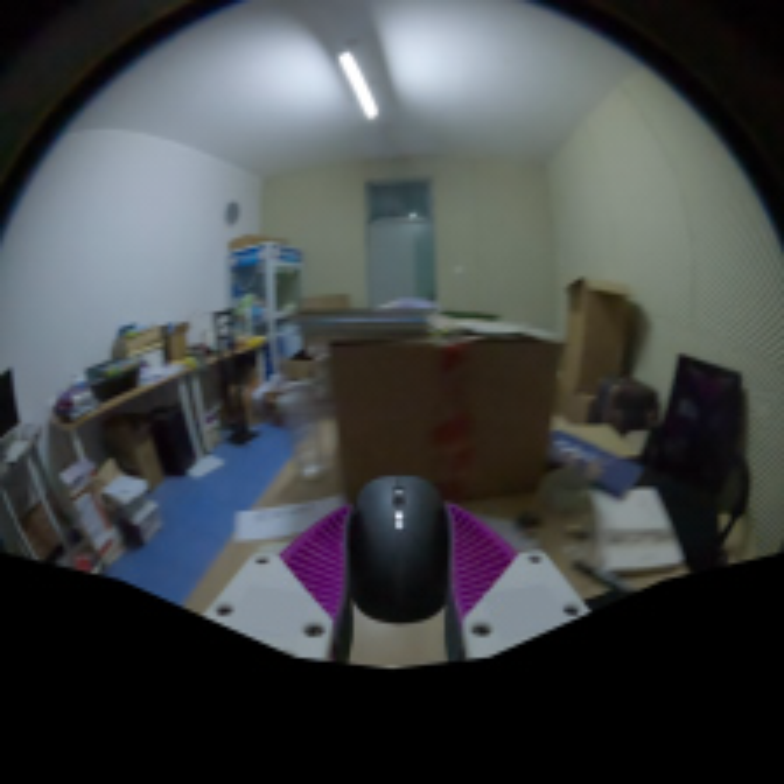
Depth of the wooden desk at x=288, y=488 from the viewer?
0.610 metres
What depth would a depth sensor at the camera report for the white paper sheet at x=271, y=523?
0.495 metres
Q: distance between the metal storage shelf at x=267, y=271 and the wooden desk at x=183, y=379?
1.580 metres
